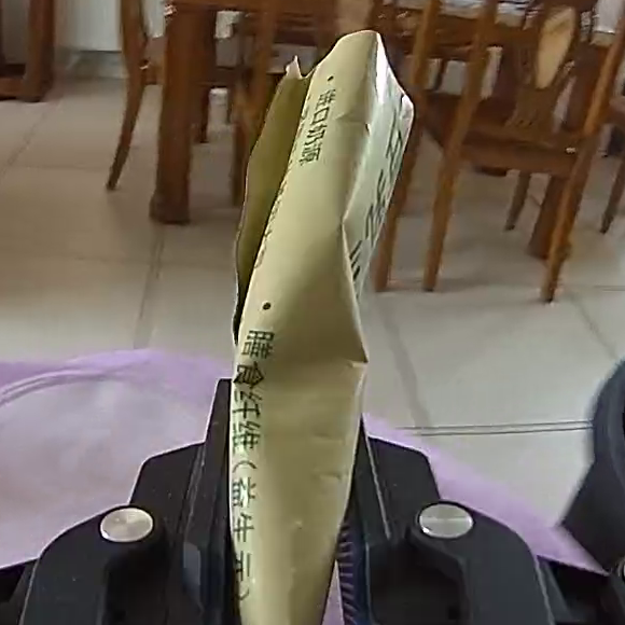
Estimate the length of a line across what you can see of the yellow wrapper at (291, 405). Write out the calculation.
Real span ≈ 1.9 cm
Edges: (231, 395), (361, 417)
Apparent span = √((361 − 231)² + (417 − 395)²) = 132 px
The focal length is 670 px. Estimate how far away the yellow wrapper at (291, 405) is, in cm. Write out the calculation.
Depth = focal length × real span ÷ apparent span = 670 × 1.9 ÷ 132 = 9.6 cm
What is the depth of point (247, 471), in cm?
8.9
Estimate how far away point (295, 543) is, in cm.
8.2
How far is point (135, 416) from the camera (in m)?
0.335
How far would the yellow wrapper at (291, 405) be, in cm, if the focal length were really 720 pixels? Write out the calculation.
Depth = focal length × real span ÷ apparent span = 720 × 1.9 ÷ 132 = 10.4 cm
